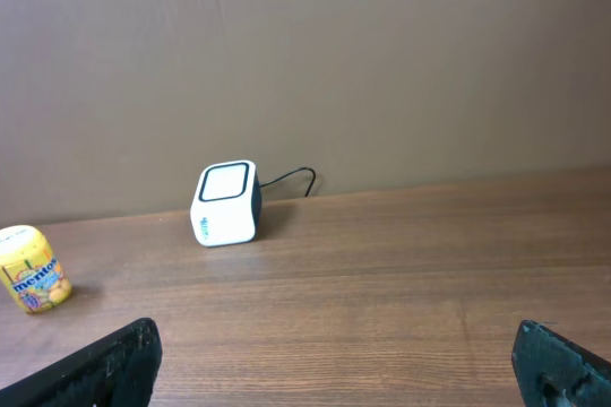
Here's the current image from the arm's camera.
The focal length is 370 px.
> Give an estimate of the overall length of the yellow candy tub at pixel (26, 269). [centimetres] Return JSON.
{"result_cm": 10.9}
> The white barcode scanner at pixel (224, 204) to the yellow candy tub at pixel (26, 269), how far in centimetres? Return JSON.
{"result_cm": 23.7}
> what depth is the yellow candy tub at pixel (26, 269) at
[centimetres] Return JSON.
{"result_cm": 42.6}
